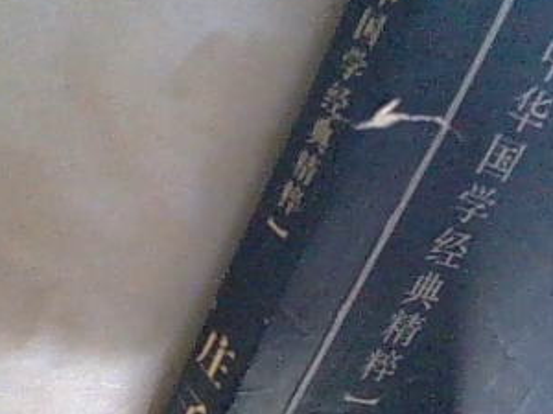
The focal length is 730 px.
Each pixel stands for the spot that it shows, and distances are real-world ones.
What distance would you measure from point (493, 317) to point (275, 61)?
40 millimetres

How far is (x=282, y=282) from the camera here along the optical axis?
0.235 ft

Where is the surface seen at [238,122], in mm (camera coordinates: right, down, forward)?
(-3, -8, 67)

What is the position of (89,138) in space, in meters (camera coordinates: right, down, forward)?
(-0.016, -0.006, 0.061)

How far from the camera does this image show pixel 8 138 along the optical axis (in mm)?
58

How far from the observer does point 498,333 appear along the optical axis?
0.276 ft

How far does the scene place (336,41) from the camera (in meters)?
0.069

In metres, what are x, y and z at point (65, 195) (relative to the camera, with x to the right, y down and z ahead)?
(-0.018, -0.001, 0.062)

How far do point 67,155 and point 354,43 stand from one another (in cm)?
2.8

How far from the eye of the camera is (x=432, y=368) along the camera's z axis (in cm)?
8.3

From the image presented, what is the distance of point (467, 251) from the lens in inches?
3.03

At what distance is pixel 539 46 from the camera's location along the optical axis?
0.070 metres

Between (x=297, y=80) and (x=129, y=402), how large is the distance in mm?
38

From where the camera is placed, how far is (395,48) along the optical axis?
0.065 m

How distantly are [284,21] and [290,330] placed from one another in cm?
3.0

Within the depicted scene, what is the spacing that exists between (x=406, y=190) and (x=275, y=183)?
0.042 ft

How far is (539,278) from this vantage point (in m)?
0.083
